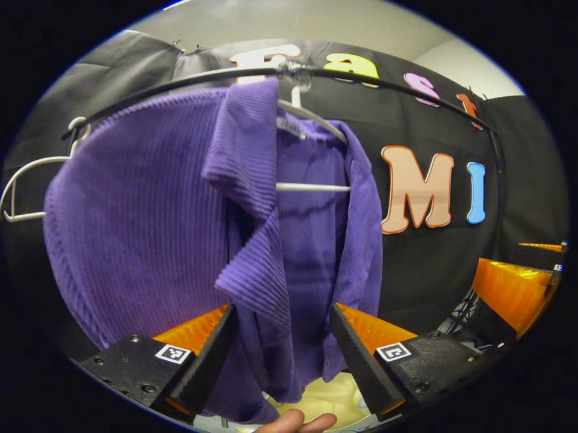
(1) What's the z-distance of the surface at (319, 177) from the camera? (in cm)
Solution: 22.5cm
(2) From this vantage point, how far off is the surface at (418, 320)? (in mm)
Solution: 504mm
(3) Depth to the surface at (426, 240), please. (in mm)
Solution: 502mm
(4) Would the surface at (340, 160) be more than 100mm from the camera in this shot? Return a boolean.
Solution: True
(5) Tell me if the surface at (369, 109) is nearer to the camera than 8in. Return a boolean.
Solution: False
